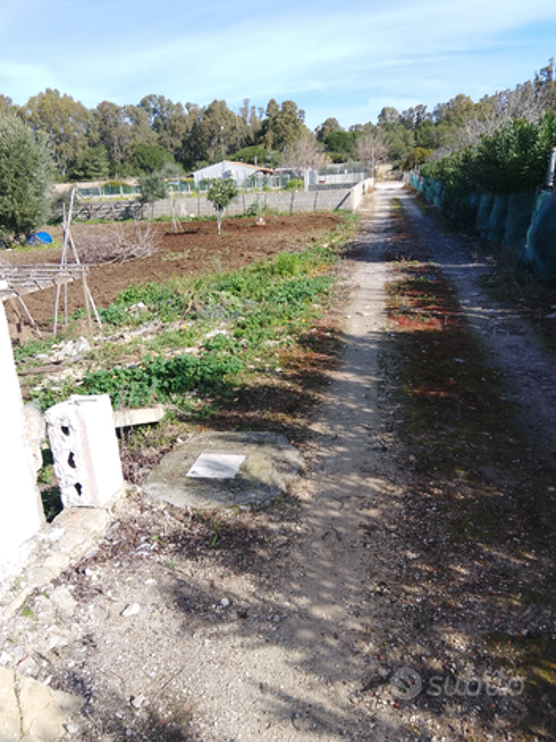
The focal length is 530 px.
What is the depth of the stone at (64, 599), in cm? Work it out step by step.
Edge pixels: (53, 587), (72, 614)
Actual size ~ 19.7 cm
Size in pixels = sqrt((72 - 53)**2 + (614 - 587)**2) = 33 px
Depth = focal length * actual size / size in pixels = 530 * 19.7 / 33 = 316.4 cm
